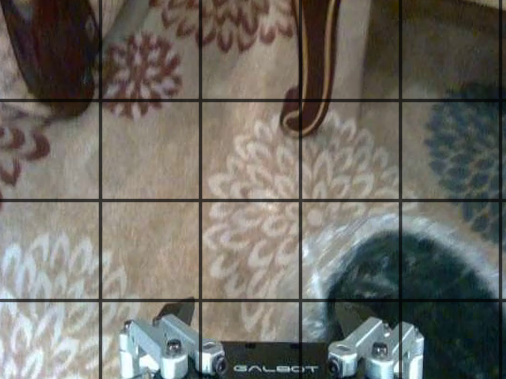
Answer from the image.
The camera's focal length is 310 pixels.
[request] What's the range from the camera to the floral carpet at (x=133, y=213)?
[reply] 63.8 cm
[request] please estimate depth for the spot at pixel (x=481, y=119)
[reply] 77.7 cm
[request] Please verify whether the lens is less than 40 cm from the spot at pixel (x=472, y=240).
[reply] no
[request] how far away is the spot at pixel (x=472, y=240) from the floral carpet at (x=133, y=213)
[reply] 72.2 cm
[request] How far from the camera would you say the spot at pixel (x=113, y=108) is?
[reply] 74.0 cm
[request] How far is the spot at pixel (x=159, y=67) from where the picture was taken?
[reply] 79.4 cm
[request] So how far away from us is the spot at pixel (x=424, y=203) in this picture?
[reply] 68.1 cm
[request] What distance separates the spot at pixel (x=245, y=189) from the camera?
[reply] 66.9 cm
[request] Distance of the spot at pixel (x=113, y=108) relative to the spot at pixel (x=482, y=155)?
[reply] 88.6 cm
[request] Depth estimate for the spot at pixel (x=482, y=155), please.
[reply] 73.6 cm
